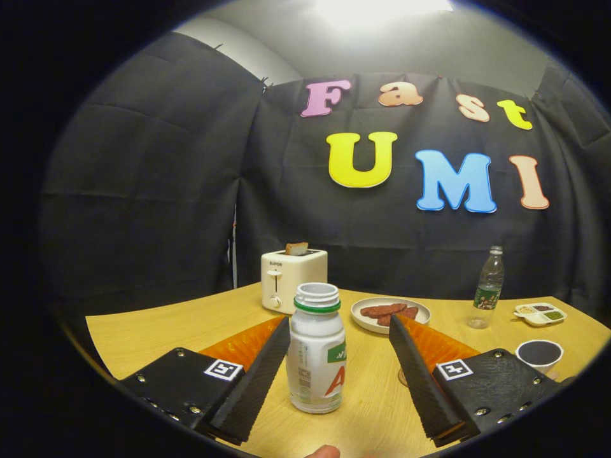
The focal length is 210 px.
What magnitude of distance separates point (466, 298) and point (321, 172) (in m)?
0.849

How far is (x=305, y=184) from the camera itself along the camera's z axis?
88.7 cm

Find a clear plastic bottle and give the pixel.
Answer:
(489, 289)

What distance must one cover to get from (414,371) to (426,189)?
2.588 feet

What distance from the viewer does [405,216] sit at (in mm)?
711

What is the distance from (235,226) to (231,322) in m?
0.688

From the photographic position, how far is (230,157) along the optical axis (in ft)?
3.103

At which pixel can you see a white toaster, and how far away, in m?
(293,278), 0.448 m

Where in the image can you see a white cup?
[539, 353]

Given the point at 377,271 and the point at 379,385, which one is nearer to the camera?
the point at 379,385

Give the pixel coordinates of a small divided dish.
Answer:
(540,313)

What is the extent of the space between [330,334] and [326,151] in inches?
35.05

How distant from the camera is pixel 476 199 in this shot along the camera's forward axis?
602mm

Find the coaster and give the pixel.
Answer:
(403, 379)

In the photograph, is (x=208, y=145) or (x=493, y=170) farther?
(x=208, y=145)

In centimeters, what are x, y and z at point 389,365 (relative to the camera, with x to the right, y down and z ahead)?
(11.7, 24.1, 23.4)

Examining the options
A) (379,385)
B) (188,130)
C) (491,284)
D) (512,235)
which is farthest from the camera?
(188,130)

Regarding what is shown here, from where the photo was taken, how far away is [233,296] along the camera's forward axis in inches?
21.99

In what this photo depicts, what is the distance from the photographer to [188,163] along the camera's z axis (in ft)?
2.526

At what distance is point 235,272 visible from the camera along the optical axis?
99.6 centimetres

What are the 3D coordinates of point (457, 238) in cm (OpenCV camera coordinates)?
(55.4, 3.7, 61.9)

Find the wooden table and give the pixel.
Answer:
(160, 331)

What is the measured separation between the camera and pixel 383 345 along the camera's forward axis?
29.7 centimetres
